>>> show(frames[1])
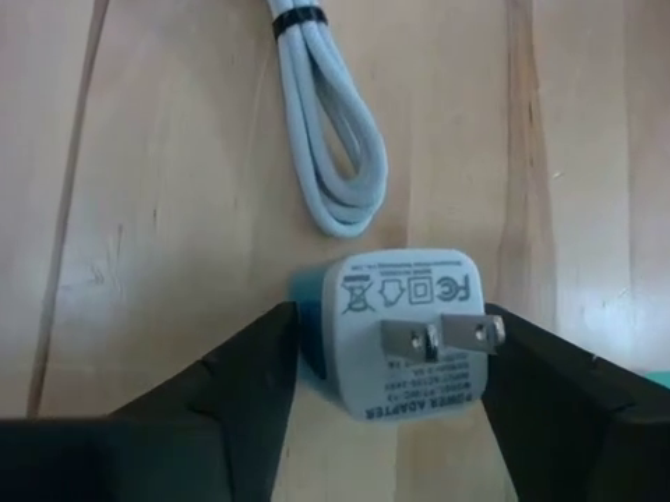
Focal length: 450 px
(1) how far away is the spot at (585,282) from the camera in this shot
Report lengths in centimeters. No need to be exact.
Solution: 15
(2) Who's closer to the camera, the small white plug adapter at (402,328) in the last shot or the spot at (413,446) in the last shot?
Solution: small white plug adapter at (402,328) in the last shot
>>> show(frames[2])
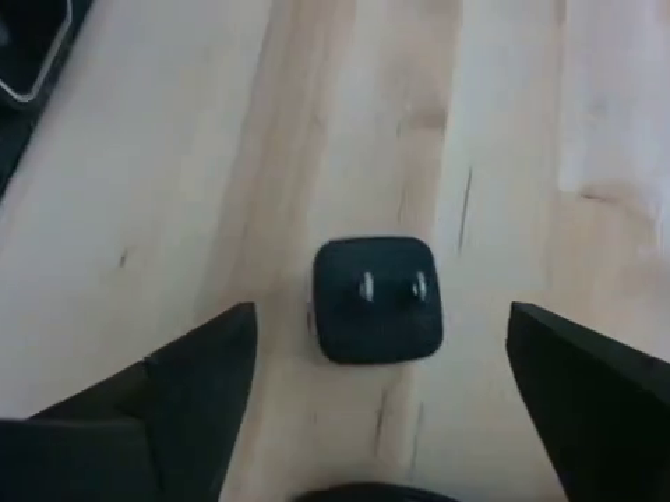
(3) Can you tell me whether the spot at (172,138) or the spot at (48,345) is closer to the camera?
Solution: spot at (48,345)
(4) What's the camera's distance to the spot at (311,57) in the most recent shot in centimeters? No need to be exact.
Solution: 17
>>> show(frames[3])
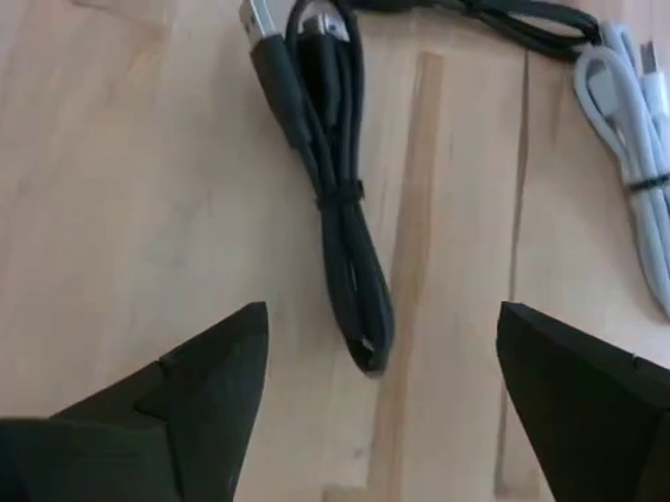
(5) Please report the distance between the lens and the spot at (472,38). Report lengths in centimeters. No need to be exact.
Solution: 17
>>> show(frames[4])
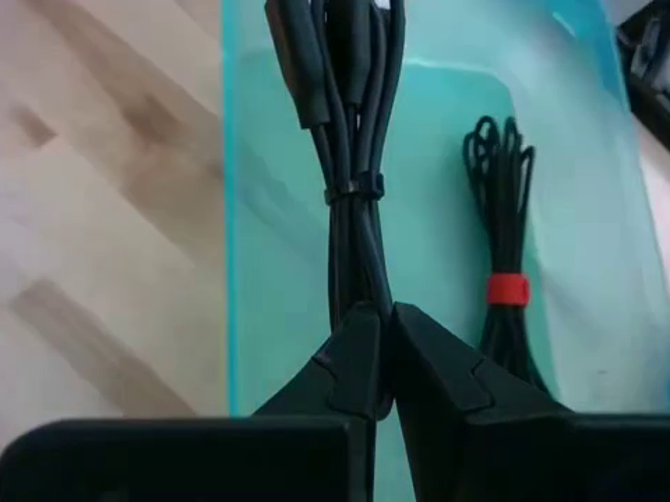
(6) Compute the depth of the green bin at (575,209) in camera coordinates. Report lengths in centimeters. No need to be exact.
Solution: 27
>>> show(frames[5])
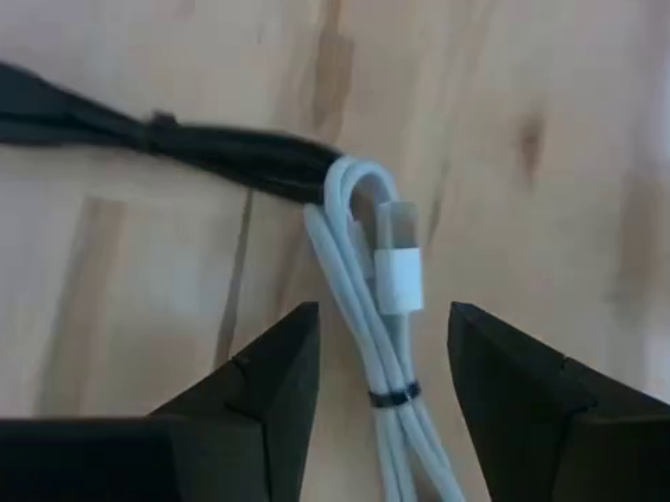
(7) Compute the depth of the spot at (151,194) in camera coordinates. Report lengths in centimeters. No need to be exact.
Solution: 13
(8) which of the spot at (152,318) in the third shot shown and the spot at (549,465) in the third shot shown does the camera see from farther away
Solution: spot at (152,318) in the third shot shown
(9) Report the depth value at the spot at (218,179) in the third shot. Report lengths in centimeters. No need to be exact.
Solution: 15
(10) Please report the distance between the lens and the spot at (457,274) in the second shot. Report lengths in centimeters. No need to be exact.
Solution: 16
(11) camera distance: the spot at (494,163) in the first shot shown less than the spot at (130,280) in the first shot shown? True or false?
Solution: False.
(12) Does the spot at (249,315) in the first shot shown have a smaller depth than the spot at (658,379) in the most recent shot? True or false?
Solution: True.
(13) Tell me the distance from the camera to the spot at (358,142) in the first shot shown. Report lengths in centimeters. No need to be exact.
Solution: 12
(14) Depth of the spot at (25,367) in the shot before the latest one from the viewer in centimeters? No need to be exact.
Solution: 18
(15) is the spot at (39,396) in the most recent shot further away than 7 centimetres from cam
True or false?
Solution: True.
